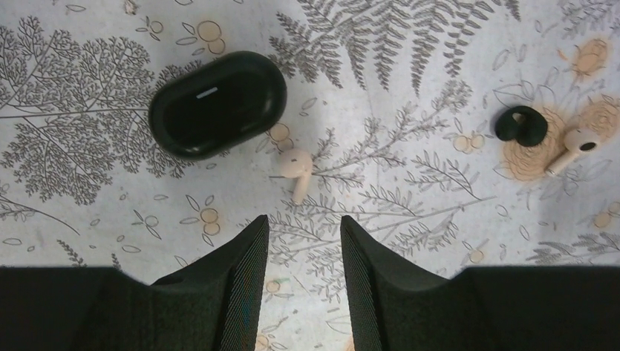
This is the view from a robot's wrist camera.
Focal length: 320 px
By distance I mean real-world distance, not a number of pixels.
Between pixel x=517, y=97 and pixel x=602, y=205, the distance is 100 mm.
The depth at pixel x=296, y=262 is 192 mm.
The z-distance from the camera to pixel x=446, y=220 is 196 mm.
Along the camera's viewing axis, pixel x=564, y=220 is 207 mm out.
